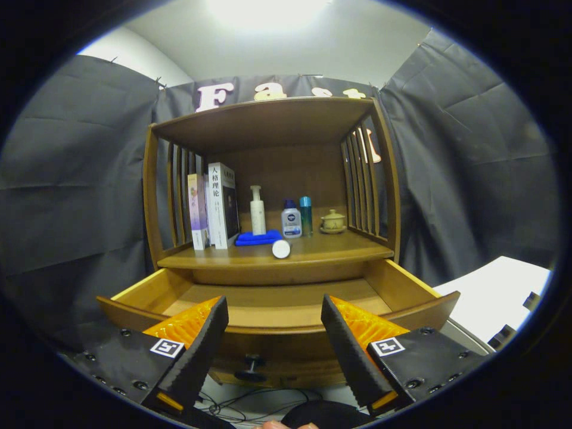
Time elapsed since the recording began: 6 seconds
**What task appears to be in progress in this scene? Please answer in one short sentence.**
The gripper appears to be working at an open drawer, perhaps to close it or to place something inside.

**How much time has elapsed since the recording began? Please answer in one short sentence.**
The elapsed time is 6 seconds.

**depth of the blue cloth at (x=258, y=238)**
~54.6 cm

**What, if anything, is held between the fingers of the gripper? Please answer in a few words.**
Nothing visible

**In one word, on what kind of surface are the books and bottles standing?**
Shelf

